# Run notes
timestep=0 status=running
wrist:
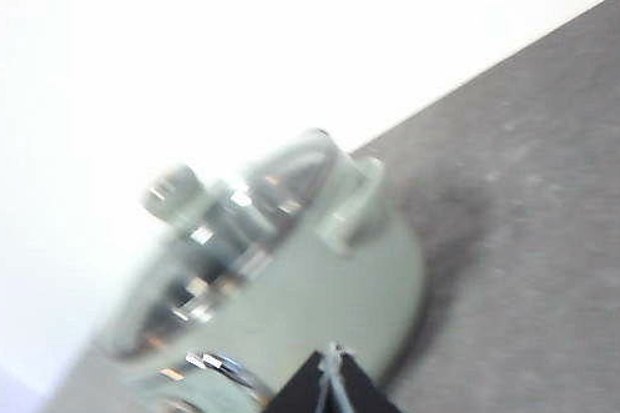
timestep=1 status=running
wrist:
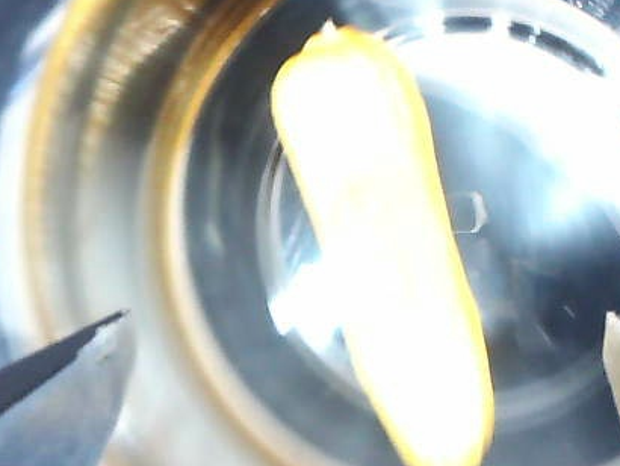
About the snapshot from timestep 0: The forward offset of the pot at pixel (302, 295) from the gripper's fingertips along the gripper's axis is 21.6 cm.
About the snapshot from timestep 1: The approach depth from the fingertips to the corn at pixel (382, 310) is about 5.2 cm.
